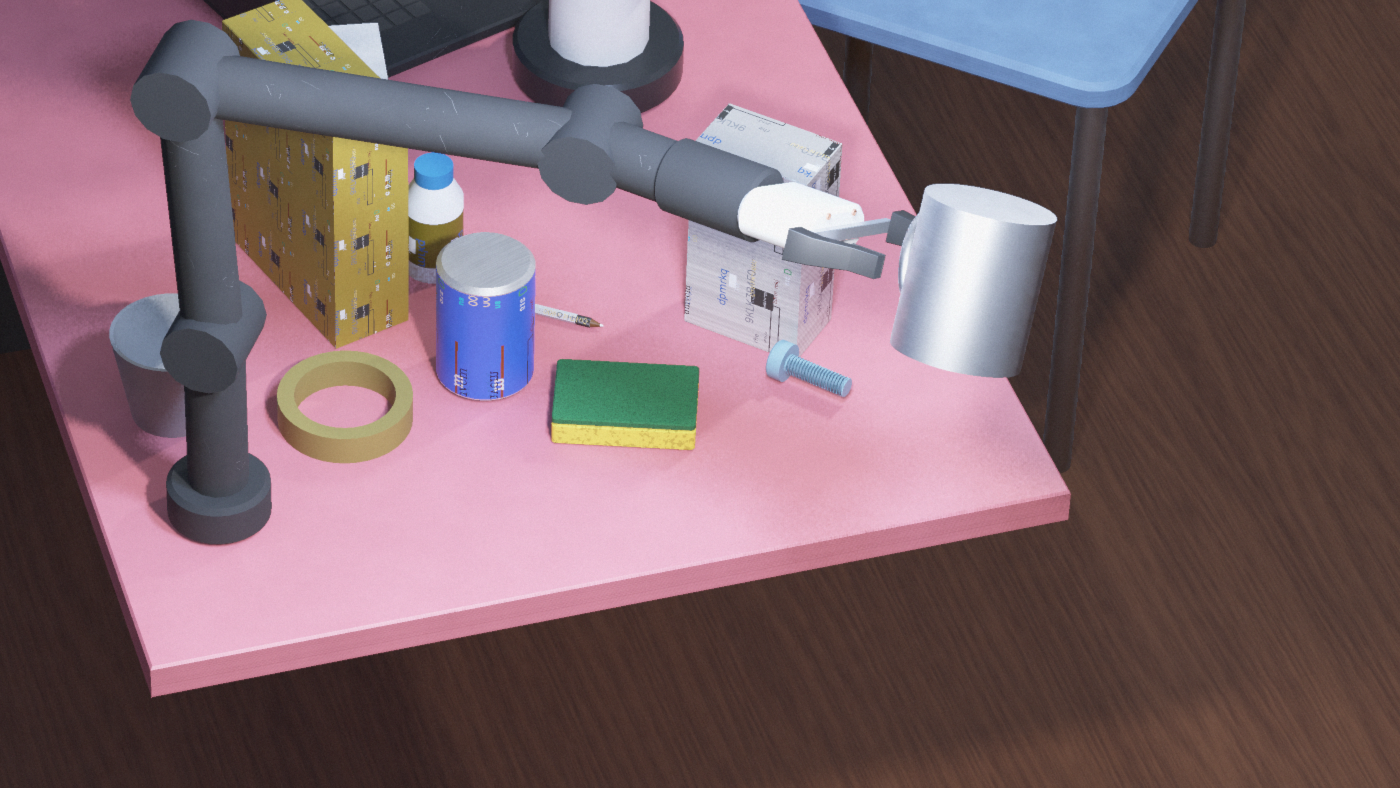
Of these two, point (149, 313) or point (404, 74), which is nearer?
point (149, 313)

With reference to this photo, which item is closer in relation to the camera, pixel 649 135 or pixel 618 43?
pixel 649 135

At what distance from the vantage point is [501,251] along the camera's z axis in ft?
12.964

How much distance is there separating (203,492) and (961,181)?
5.348 ft

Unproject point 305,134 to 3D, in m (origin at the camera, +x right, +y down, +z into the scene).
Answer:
(-0.293, -0.192, 3.936)

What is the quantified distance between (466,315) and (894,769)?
915 millimetres

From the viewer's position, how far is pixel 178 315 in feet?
12.344

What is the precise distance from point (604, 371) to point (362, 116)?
0.421 metres

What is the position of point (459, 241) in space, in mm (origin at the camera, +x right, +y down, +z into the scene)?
(-179, -114, 3959)

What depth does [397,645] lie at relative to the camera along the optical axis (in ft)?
12.532

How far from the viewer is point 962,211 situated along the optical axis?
3.481 meters

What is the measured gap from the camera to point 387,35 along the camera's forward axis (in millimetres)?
4312

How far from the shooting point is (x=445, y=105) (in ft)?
11.955

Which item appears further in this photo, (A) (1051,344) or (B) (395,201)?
(A) (1051,344)

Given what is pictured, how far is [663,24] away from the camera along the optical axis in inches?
169.19

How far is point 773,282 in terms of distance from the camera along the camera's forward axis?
399.7cm

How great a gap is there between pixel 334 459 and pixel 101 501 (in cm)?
17.5
